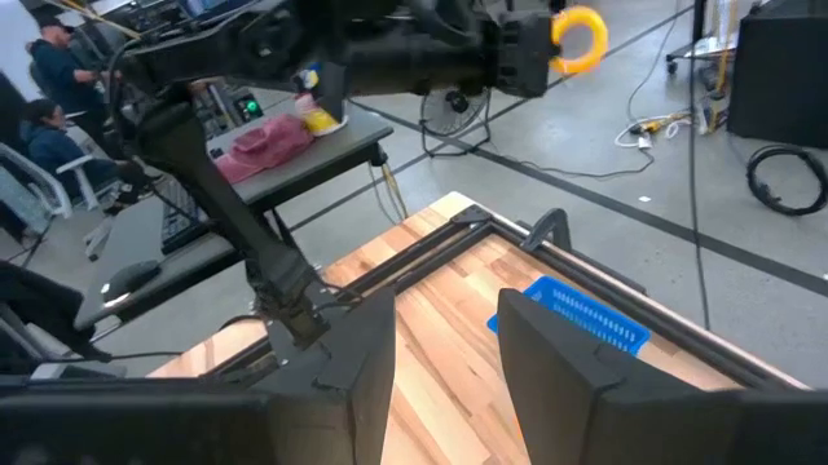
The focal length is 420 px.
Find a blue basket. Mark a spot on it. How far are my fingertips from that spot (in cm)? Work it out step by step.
Where the fingertips would meet: pixel (451, 306), depth ≈ 10.9 cm
Blue basket: pixel (619, 331), depth ≈ 49.1 cm
Ahead = object depth - fingertip depth = 49.1 - 10.9 = 38.2 cm
Right of the fingertips ≈ 23.5 cm
Down from the fingertips ≈ 9.5 cm
Distance = √(ahead² + right² + down²) = √(38.2² + 23.5² + 9.5²) = 45.8 cm
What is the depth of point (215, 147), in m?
1.192
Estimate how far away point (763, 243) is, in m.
1.573
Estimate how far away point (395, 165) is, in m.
3.148
